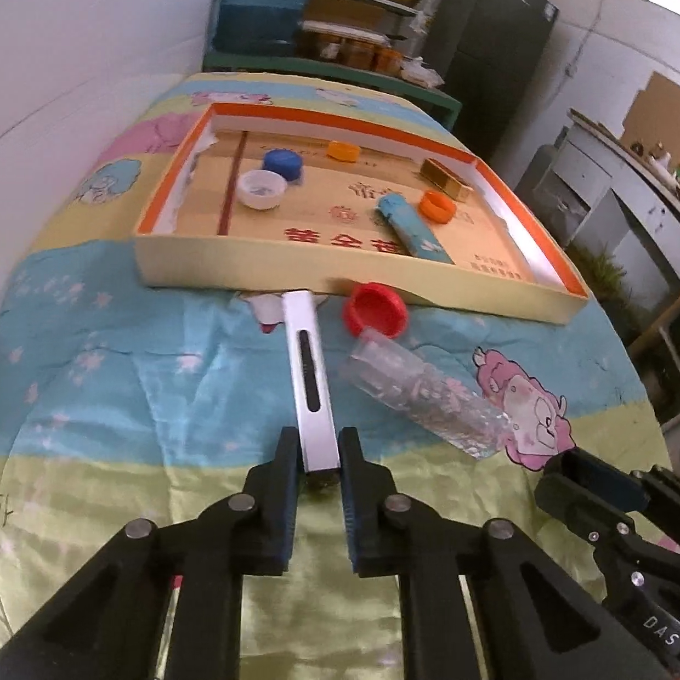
Q1. If a gradient fades the image to black at its bottom edge, which of the blue cap located at (283, 161) or the long white lighter would be dimmed more?
A1. the long white lighter

Q2. Reading the photo as a north-up map, which of the blue cap located at (283, 161) or the long white lighter would you reach first when walking in from its northern edge?
A2. the blue cap

Q3. If a sensor reports each object's distance from the lens in meters, which reading would be lower, the long white lighter or the blue cap located at (283, 161)?
A3. the long white lighter

Q4. If the blue cap located at (283, 161) and the long white lighter were towed in a line straight toward the camera, would the blue cap located at (283, 161) be in front?
A4. no

